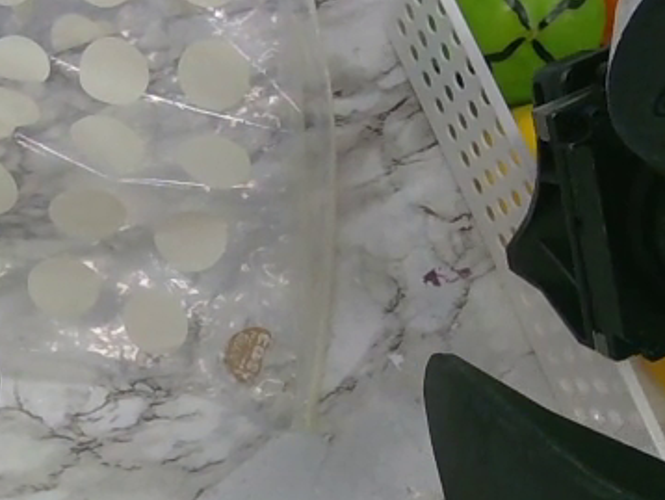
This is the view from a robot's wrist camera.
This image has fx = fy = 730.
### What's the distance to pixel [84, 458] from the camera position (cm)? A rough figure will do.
33

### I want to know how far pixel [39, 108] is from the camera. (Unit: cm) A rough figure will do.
27

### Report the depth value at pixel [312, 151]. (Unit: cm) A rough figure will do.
38

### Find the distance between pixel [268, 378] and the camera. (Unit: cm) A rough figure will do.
36

